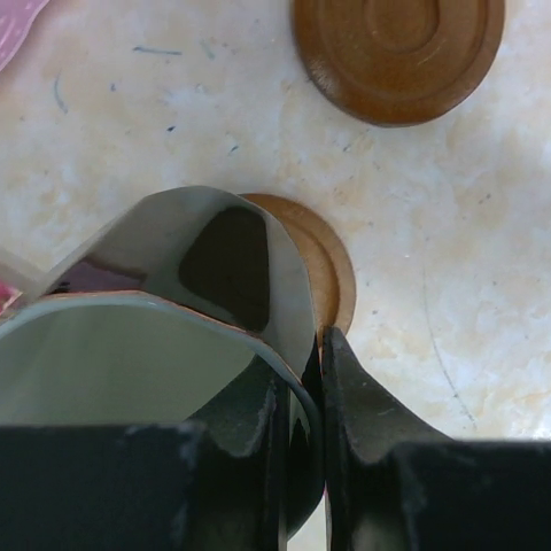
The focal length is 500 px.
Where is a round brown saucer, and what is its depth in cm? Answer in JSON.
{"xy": [395, 54], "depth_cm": 25.6}
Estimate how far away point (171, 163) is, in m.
0.263
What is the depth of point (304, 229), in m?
0.265
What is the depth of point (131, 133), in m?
0.259
